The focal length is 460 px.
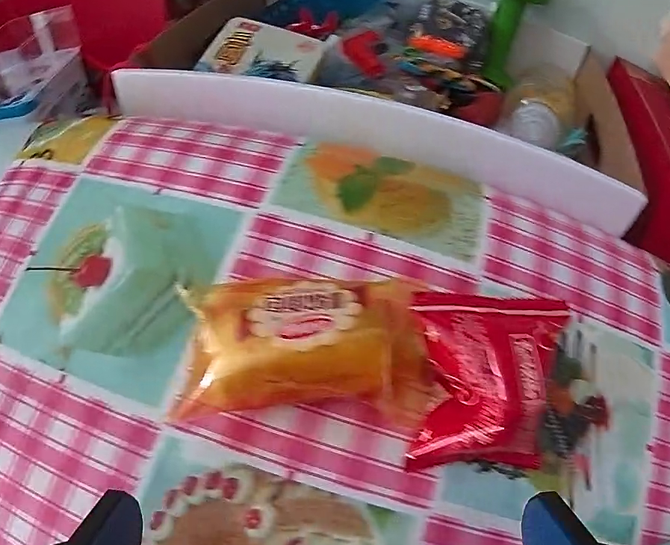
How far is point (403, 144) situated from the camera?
301 millimetres

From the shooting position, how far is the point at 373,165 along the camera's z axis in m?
0.281

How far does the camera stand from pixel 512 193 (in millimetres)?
298

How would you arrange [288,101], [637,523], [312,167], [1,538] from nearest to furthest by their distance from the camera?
1. [1,538]
2. [637,523]
3. [312,167]
4. [288,101]

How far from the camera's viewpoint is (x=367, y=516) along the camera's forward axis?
175mm

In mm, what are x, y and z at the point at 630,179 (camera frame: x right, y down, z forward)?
(230, -85, 305)

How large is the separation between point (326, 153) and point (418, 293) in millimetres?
135

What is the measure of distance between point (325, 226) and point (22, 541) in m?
0.225

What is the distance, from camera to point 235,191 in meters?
0.259

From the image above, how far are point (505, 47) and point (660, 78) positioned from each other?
210mm

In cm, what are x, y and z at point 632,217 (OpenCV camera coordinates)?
(21.3, -5.0, 28.1)

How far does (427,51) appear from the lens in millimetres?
440

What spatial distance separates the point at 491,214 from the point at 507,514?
0.556 ft

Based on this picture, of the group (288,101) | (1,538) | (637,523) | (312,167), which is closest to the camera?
(1,538)

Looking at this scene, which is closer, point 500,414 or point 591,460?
point 500,414

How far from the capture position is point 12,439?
0.177m

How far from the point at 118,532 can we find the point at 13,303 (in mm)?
195

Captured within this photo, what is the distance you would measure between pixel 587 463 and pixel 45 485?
0.270m

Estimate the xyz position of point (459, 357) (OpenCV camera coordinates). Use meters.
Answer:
(0.049, 0.032, 0.172)

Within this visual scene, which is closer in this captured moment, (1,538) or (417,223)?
(1,538)

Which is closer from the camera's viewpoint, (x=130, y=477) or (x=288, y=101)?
(x=130, y=477)

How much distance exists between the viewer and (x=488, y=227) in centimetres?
25.9

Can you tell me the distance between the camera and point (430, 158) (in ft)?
0.987
